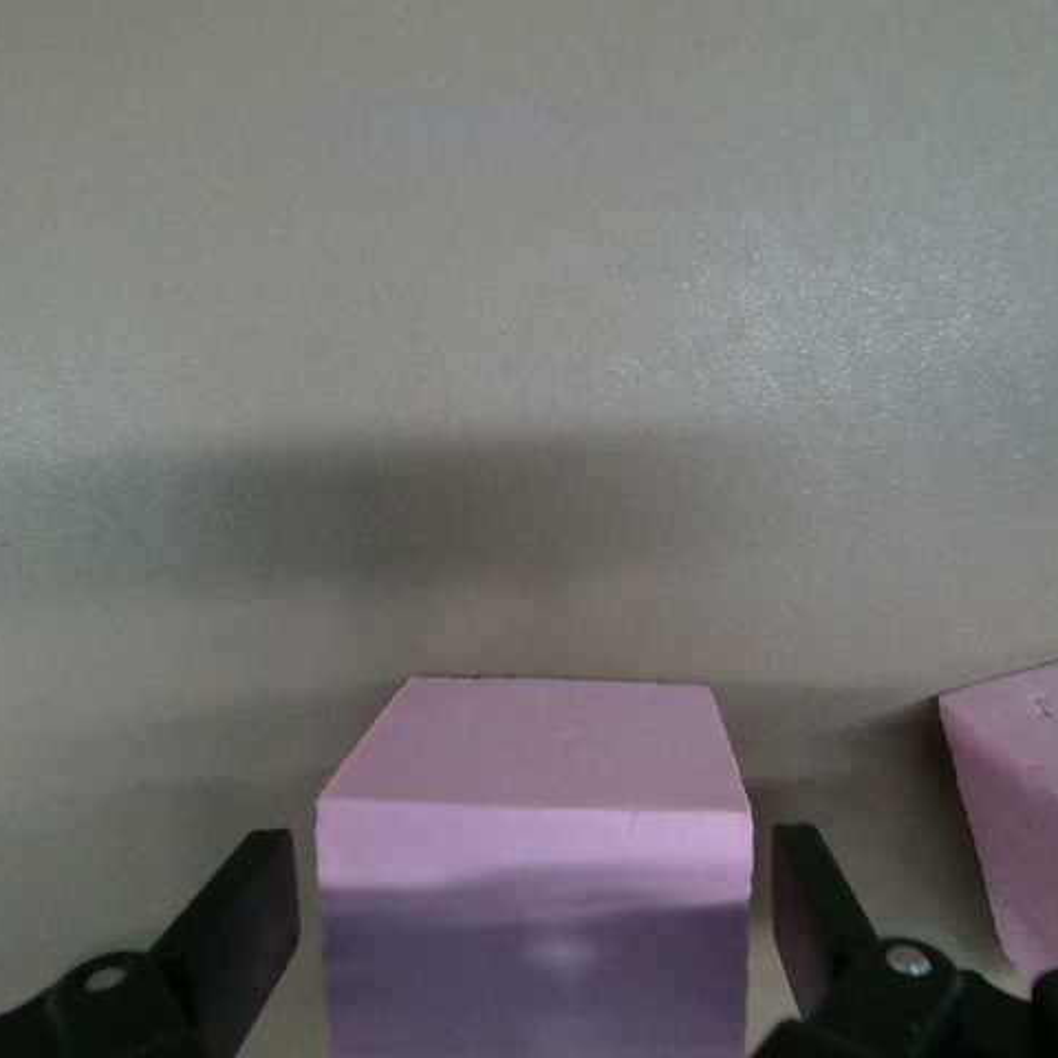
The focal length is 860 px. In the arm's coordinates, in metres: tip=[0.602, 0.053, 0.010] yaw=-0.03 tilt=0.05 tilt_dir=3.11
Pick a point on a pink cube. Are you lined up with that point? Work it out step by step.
Pink cube: at (534, 871)
Spot straight below the gripper: (535, 843)
Offset right in the picture ≈ 0.005 m
Offset up in the picture ≈ 0.017 m, after correcting for the viewing angle (in raw pixels, the point is below the landing spot)
Picture right, in the arm's axes = (cos(yaw), sin(yaw)) = (cos(-0.03), sin(-0.03)) = (1.000, -0.030)
Picture up, in the arm's axes = (-sin(yaw), cos(yaw)) = (0.030, 1.000)
Move = offset right × picture right + offset up × picture up = 0.005 × (1.000, -0.030) + 0.017 × (0.030, 1.000) = (0.006, 0.017) m
Goal = tip + move = (0.602, 0.053) + (0.006, 0.017) = (0.608, 0.070) m
Length of the move = √(0.006² + 0.017²) = 0.018 m
Lined up (within 0.02 m)? 0.018 < 0.02, so yes
